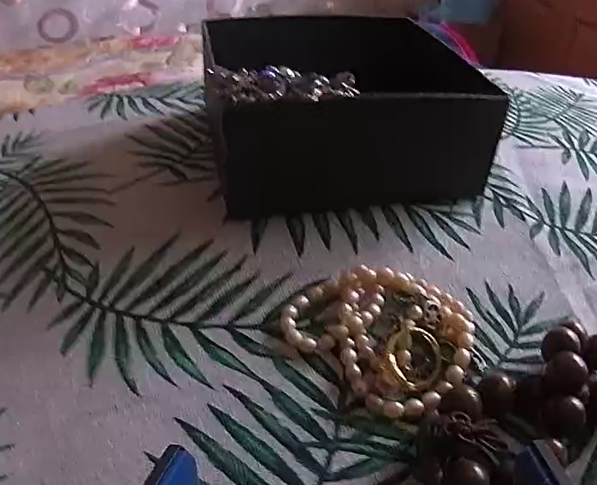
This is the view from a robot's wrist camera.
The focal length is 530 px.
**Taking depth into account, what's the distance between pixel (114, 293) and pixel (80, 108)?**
It's about 18.7 centimetres.

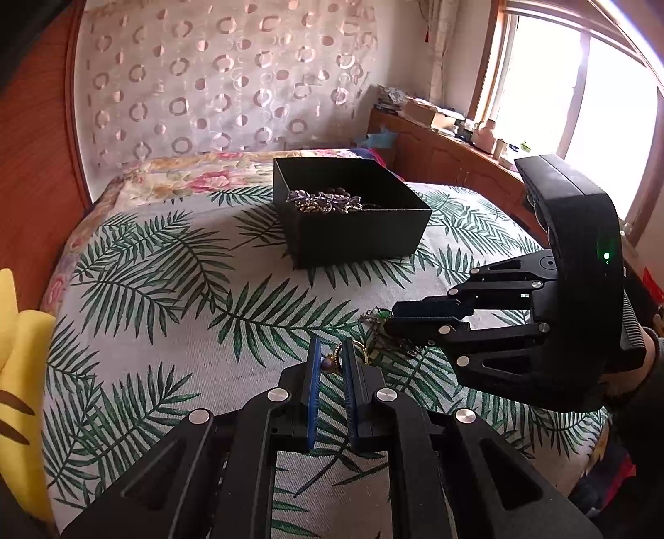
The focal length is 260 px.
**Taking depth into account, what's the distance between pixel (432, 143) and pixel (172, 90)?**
It's about 186.5 centimetres.

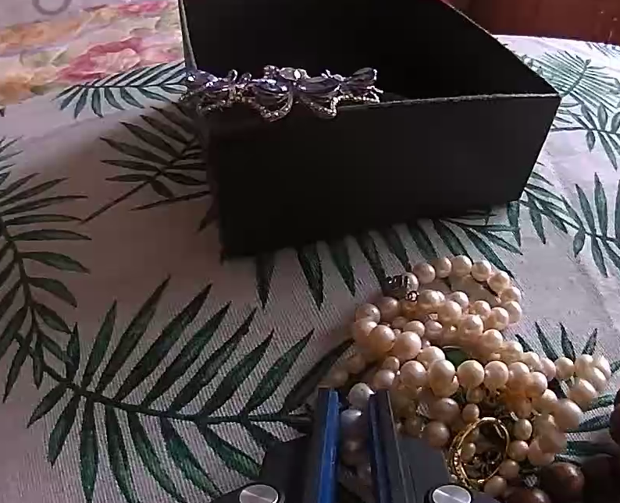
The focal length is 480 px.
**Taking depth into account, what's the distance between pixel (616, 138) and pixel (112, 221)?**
It's about 27.8 centimetres.

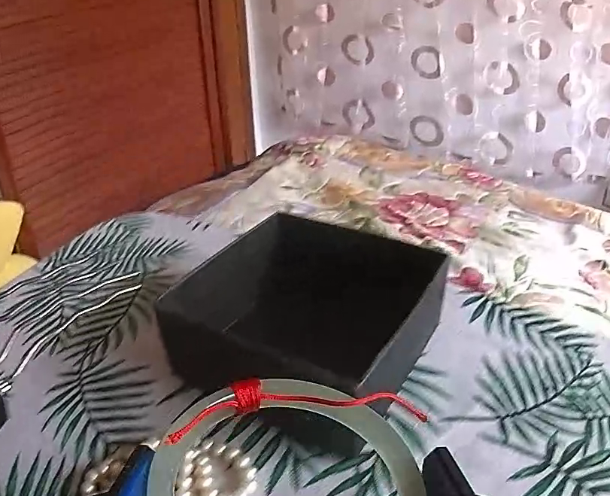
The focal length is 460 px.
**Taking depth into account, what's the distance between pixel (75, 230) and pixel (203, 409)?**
It's about 102.2 centimetres.

